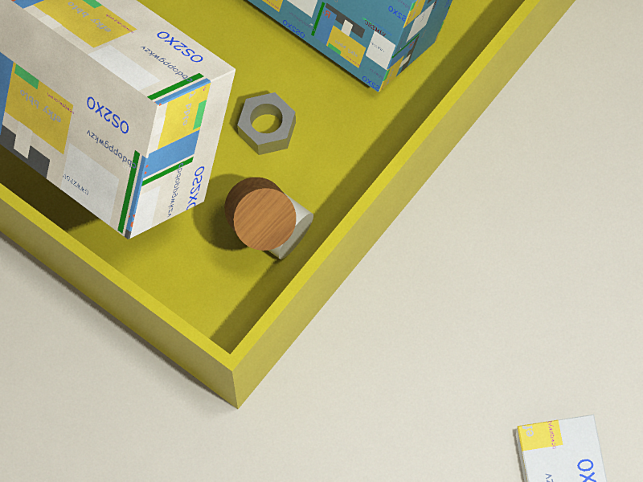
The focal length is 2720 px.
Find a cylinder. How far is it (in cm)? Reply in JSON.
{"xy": [260, 214], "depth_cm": 160.7}
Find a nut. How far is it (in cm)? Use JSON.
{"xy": [261, 108], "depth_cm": 170.0}
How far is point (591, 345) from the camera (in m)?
1.66
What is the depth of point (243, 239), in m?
1.61
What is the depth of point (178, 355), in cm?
163.3
